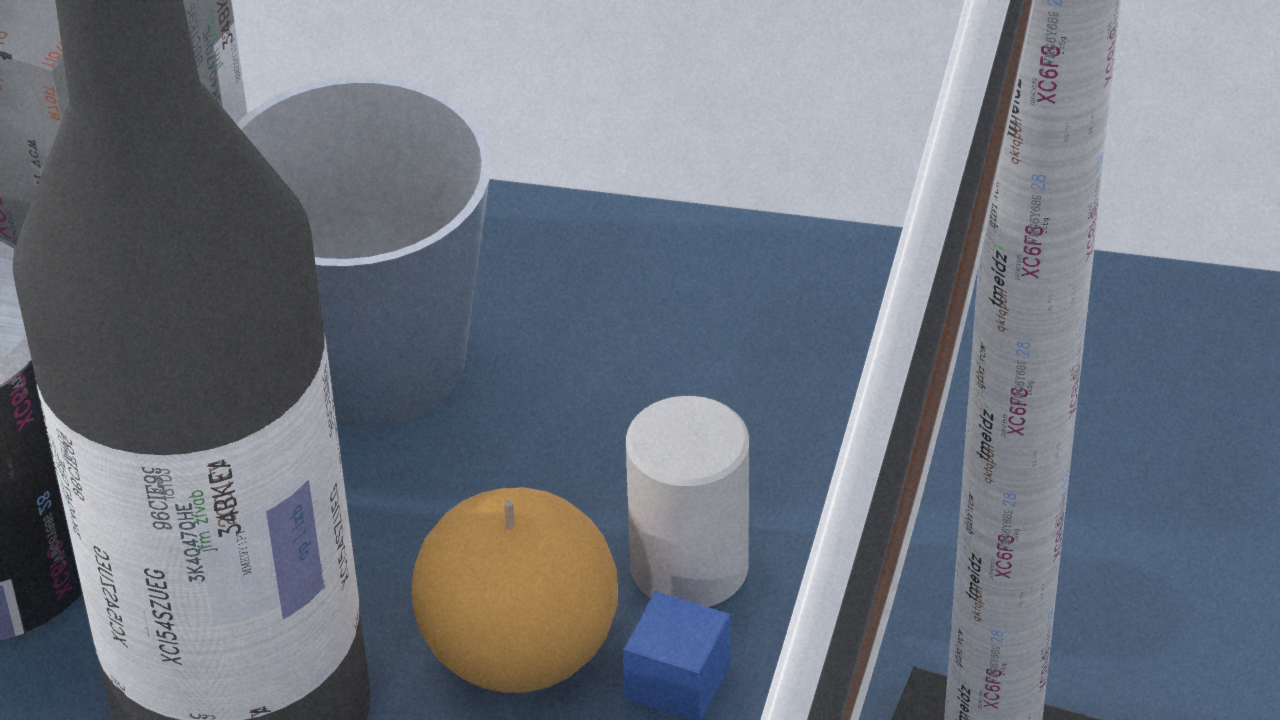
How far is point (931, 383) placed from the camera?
0.688 metres

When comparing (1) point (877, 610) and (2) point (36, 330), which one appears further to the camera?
(2) point (36, 330)

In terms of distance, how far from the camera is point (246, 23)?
2549 millimetres

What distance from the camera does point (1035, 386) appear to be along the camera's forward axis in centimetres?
78.8

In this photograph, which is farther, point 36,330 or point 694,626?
point 694,626

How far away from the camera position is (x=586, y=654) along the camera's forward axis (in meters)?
0.940

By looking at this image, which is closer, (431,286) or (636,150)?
(431,286)

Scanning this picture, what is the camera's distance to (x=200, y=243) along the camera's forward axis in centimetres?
79.2

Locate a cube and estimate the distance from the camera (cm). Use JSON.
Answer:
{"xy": [676, 656], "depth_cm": 93.7}

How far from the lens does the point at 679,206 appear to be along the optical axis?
3.627 ft

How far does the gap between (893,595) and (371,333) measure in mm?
335

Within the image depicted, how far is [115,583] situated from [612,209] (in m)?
0.291

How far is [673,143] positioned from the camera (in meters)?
2.441

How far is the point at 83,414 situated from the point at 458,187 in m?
0.232

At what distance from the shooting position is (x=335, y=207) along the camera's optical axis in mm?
1051

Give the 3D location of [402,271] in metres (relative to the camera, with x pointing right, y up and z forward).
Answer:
(-0.071, 0.027, 0.976)

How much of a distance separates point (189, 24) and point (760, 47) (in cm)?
154.6

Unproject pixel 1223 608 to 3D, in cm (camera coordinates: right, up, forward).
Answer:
(17.6, -7.5, 97.7)
